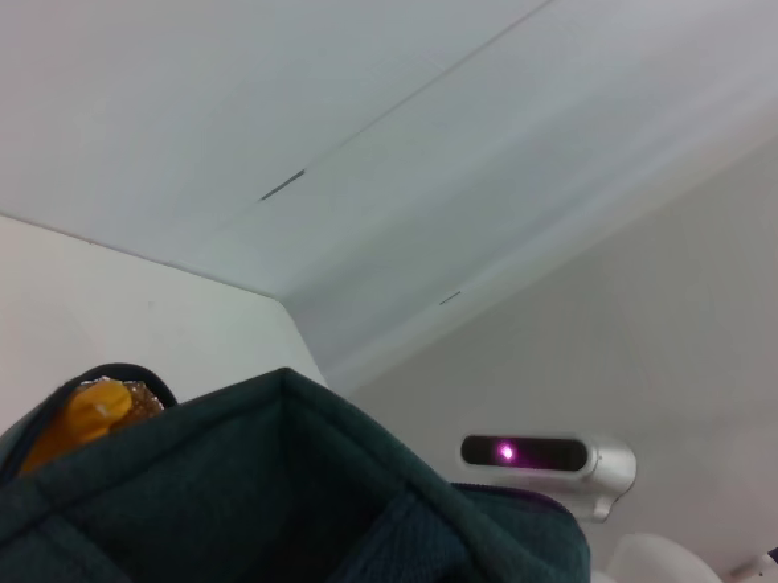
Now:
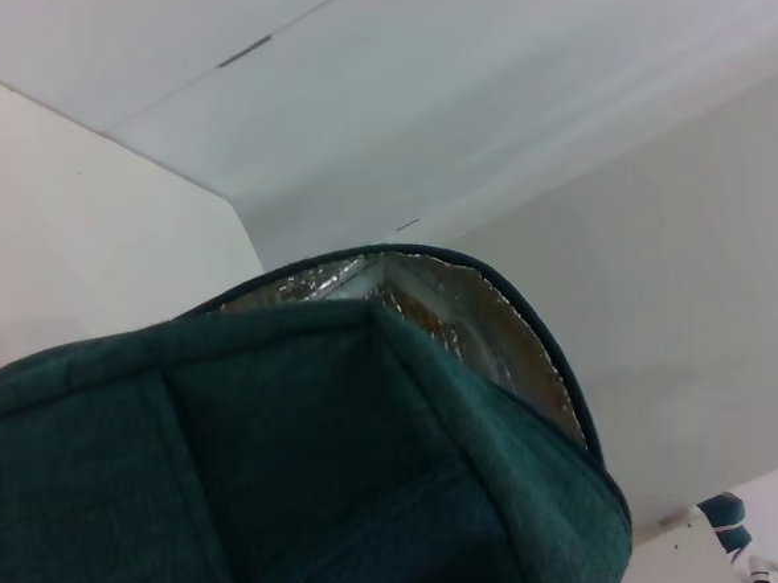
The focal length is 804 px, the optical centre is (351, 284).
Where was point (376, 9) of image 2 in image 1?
[393, 137]
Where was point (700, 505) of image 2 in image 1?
[771, 553]
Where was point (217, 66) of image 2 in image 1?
[260, 199]
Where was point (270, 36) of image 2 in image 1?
[304, 170]
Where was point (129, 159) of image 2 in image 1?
[190, 280]
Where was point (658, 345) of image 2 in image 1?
[708, 395]
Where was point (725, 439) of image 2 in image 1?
out of view
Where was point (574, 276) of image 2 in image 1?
[618, 333]
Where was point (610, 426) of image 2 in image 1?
[669, 478]
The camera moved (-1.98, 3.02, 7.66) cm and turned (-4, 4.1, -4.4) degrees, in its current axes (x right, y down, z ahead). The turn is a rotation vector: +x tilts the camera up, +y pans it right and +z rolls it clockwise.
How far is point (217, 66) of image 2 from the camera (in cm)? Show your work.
Match in image 1: (260, 199)
Lens distortion: small
Without the rotation = (260, 199) rotated by (4, -4.1, 4.4) degrees = (209, 131)
Parallax in y = 131 - 66 = 65 px
Pixels from centre = 131 - 284 = -153 px
Depth = (focal length · move down - pixels from centre · move ahead) / parallax = (804 · 3.02 - (-153) · 7.66) / 65 = (2428.08 - (-1171.98)) / 65 = 3600.06 / 65 = 55.4 cm
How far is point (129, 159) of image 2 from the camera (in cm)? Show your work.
Match in image 1: (190, 280)
Lens distortion: small
Without the rotation = (190, 280) rotated by (4, -4.1, 4.4) degrees = (132, 208)
Parallax in y = 208 - 159 = 49 px
Pixels from centre = 208 - 284 = -76 px
Depth = (focal length · move down - pixels from centre · move ahead) / parallax = (804 · 3.02 - (-76) · 7.66) / 49 = (2428.08 - (-582.16)) / 49 = 3010.24 / 49 = 61.4 cm
